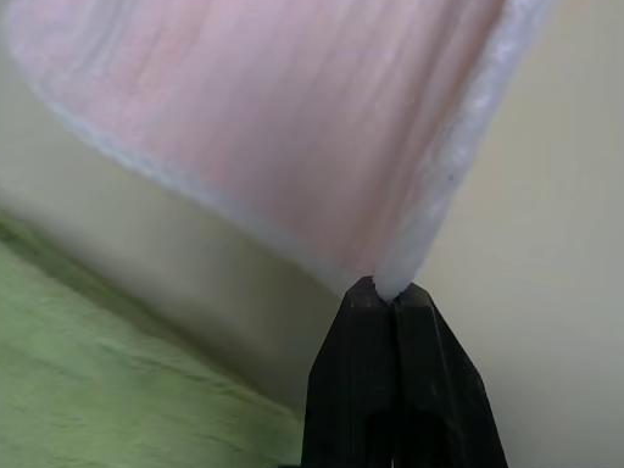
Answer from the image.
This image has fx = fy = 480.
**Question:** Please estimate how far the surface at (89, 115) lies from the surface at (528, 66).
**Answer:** 15.8 cm.

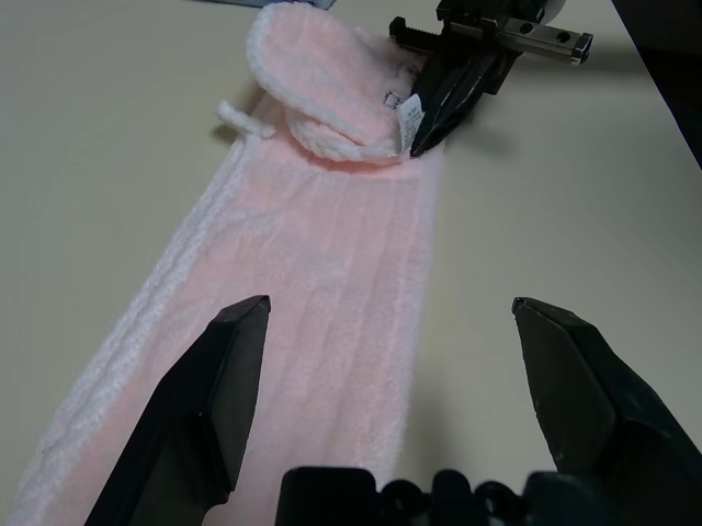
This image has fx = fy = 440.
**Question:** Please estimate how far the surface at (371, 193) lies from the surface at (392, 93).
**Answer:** 9.0 cm.

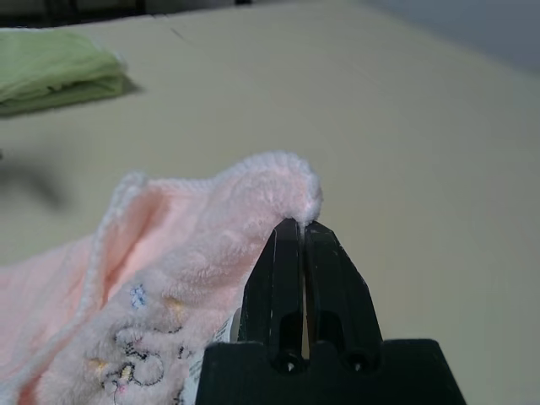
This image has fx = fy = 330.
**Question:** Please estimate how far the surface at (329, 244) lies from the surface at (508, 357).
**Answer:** 26.7 cm.

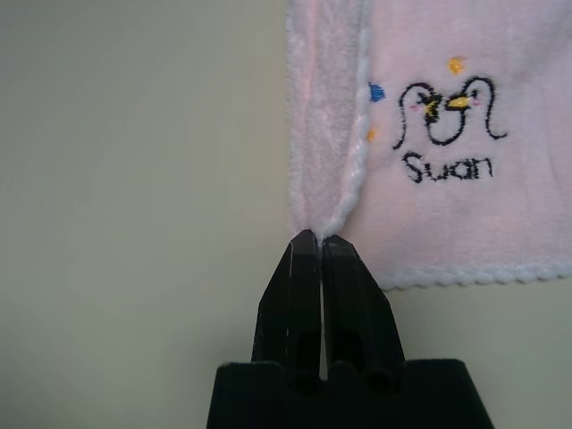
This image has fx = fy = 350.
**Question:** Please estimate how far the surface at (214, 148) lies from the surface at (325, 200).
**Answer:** 5.1 cm.

